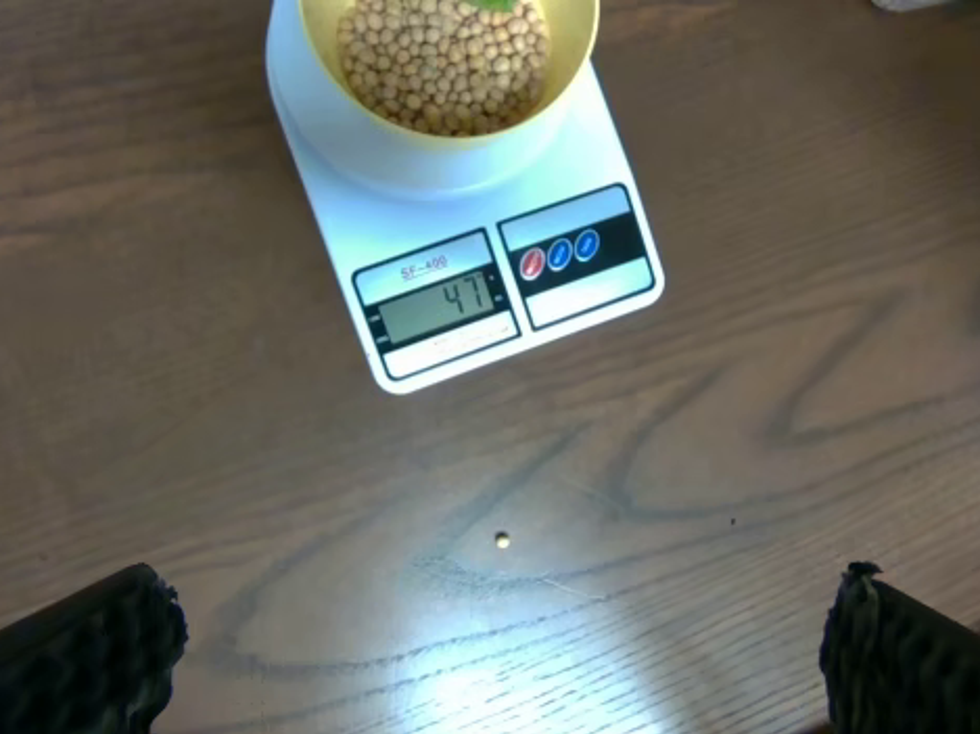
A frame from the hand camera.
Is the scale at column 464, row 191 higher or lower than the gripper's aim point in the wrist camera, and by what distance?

Up 1.1 cm.

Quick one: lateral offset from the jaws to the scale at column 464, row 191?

Left 2.1 cm.

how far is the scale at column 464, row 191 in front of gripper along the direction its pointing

Around 24.9 cm.

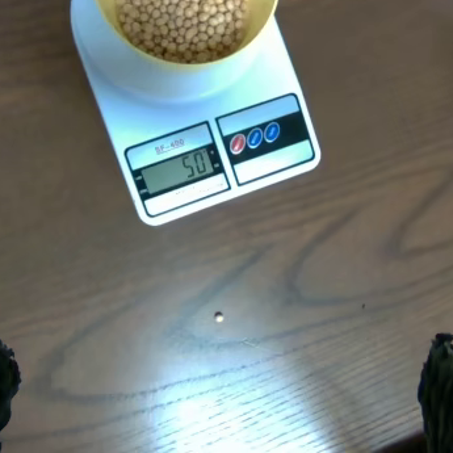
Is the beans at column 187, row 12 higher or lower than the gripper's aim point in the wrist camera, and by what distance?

Up 7.0 cm.

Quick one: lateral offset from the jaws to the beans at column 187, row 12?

Left 2.5 cm.

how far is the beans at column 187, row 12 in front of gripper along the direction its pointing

Around 26.0 cm.

